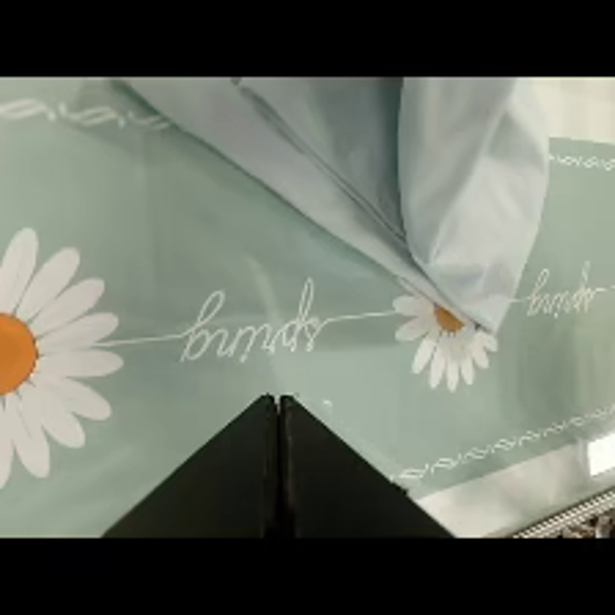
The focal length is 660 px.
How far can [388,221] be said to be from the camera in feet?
1.446

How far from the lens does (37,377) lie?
0.304 m

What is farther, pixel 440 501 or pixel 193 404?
pixel 440 501

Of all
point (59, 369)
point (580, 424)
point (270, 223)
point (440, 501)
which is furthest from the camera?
point (580, 424)

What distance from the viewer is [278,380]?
1.265ft

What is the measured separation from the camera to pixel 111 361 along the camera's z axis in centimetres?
32.5

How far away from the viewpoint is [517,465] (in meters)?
0.526

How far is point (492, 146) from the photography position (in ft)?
1.664

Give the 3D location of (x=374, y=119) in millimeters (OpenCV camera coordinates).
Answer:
(58, -131, 434)

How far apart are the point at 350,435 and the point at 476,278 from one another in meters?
0.164

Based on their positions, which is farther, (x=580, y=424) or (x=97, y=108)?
(x=580, y=424)

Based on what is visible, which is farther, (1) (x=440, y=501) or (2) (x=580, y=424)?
(2) (x=580, y=424)

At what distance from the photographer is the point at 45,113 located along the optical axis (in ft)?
1.013

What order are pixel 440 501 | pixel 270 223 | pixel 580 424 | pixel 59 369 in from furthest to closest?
pixel 580 424 → pixel 440 501 → pixel 270 223 → pixel 59 369

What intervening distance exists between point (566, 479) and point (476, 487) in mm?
125

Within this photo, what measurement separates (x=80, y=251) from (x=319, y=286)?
0.487ft

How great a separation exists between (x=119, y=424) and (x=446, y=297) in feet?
0.837

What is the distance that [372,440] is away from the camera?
431mm

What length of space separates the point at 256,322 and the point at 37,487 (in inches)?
5.65

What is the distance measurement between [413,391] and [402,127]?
0.180 metres

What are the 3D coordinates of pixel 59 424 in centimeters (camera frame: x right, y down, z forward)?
(-10.7, 5.0, 31.0)

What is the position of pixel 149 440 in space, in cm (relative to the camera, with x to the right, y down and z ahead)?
(-7.0, 6.3, 33.7)

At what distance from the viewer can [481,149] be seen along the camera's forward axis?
19.63 inches
